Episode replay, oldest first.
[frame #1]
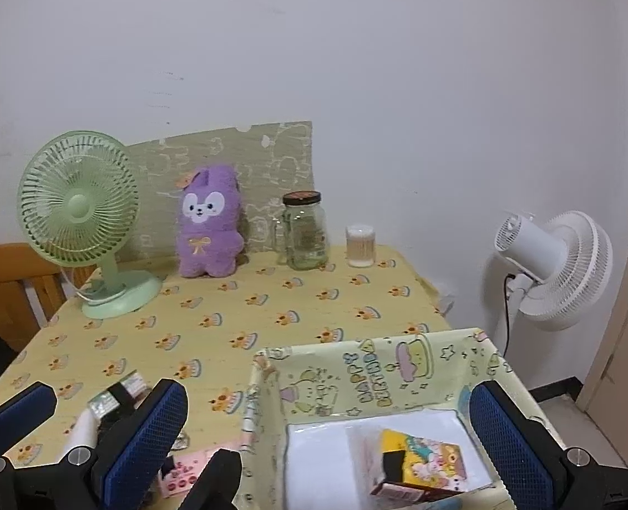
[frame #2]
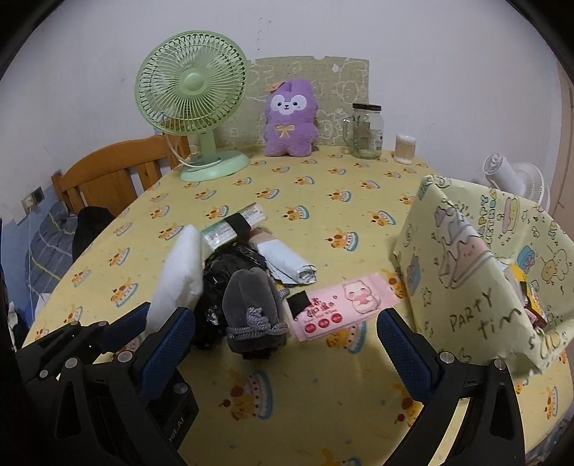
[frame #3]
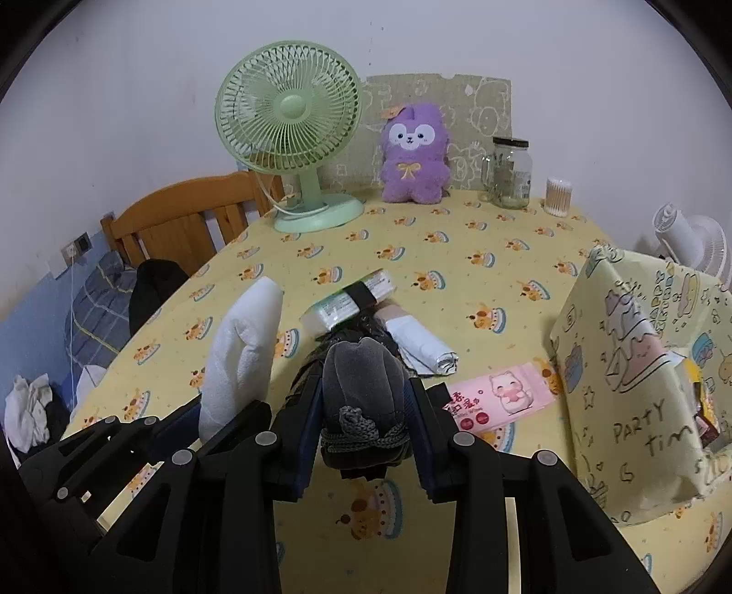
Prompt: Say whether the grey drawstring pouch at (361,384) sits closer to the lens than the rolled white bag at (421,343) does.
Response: yes

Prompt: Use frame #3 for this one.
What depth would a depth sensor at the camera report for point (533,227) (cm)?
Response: 40.0

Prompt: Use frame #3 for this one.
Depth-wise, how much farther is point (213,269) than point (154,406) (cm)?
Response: 20.1

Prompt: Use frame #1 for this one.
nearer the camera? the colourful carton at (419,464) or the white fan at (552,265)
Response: colourful carton

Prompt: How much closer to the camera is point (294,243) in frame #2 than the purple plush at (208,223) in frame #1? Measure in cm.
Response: 38.7

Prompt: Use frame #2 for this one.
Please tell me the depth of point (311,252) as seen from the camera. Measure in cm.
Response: 24.0

